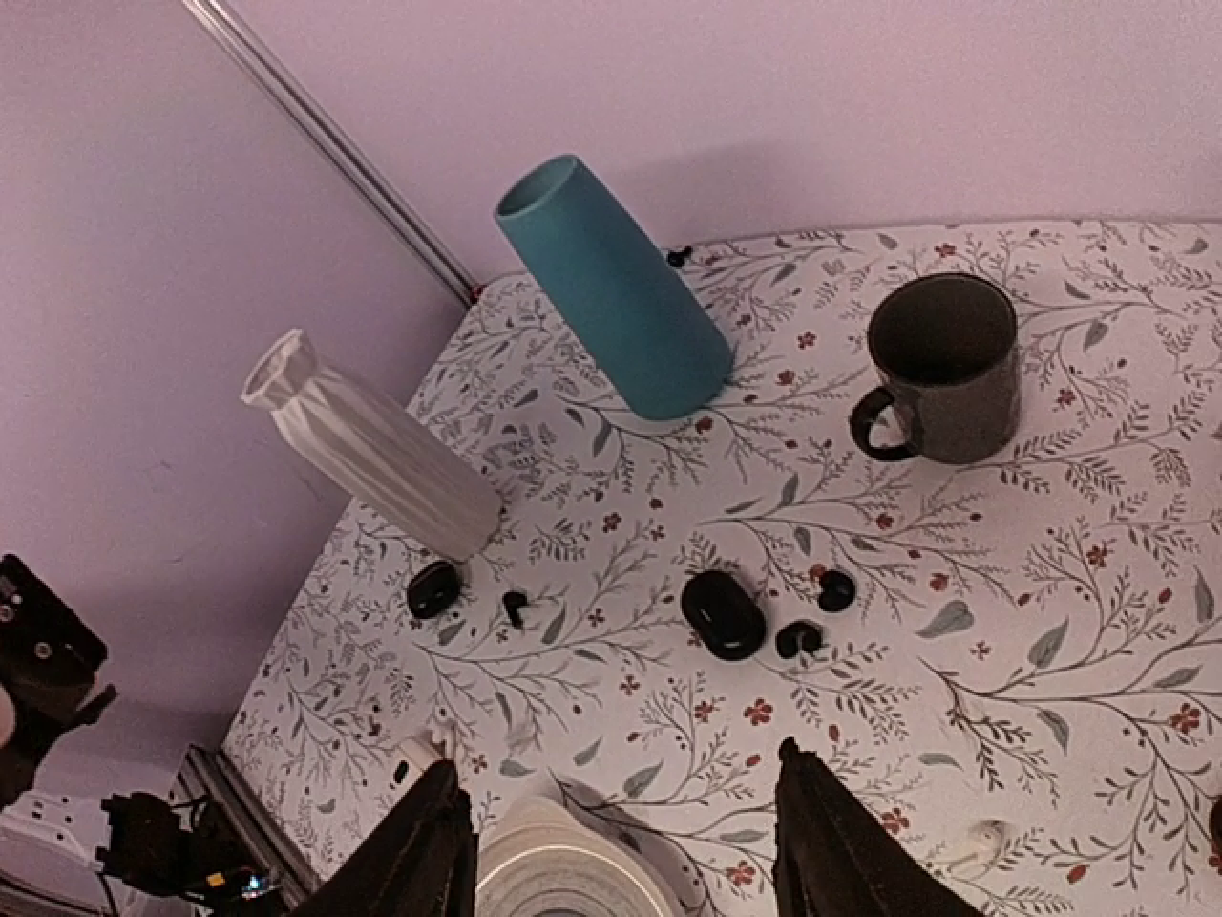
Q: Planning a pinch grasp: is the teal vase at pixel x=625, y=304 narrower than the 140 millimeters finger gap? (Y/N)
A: Y
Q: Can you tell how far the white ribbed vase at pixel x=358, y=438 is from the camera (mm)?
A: 459 millimeters
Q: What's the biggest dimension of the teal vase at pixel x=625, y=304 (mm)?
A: 223 millimeters
